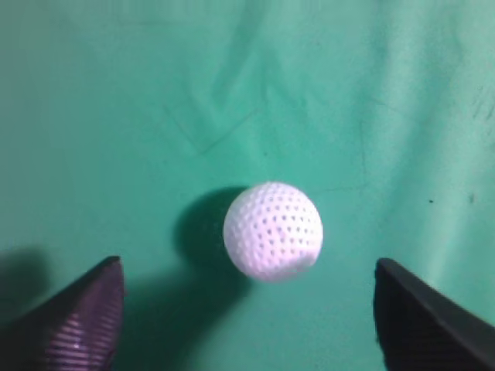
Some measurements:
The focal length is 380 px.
The camera is separated from the white dimpled ball near column 272, row 226 by 14.5 cm.
The real width of the white dimpled ball near column 272, row 226 is roughly 4.0 cm.
